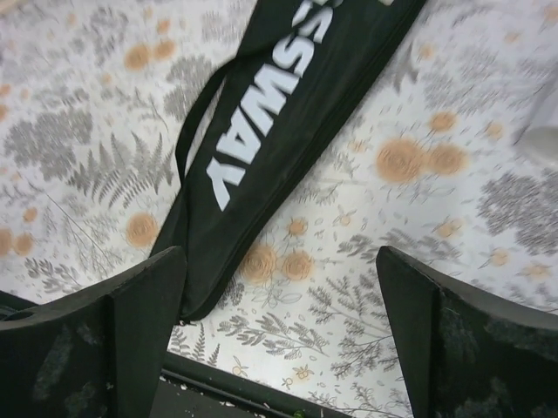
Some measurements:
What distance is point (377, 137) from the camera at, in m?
The depth is 0.340 metres.
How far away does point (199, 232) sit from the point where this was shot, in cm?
Approximately 33.0 centimetres.
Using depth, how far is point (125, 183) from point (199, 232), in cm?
It's about 14.7 centimetres.
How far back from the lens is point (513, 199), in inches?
Point (513, 199) sits about 11.6 inches away.
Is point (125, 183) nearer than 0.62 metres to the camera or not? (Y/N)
Y.
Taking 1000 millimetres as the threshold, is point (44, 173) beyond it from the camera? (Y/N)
N.
